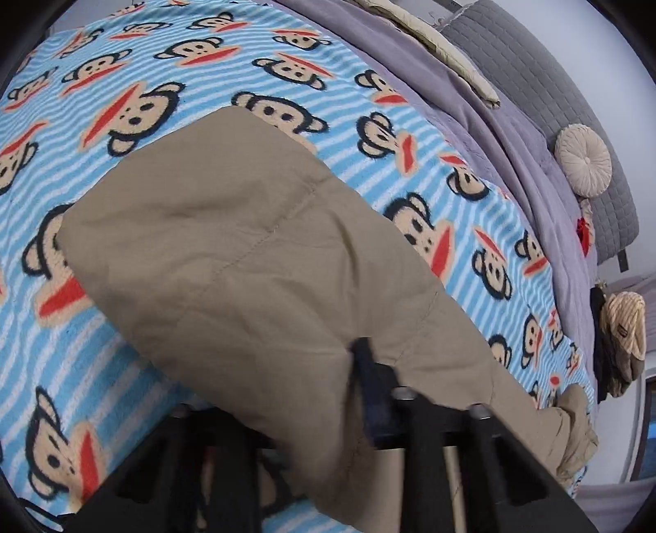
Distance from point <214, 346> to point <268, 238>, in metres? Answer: Just about 0.050 m.
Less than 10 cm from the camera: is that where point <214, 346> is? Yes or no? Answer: Yes.
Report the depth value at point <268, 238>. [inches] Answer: I'd estimate 4.1 in.
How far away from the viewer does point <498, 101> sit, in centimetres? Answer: About 38.9 cm from the camera.
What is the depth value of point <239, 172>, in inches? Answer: About 4.0 in.
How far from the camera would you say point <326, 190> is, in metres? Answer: It's about 0.127 m away.
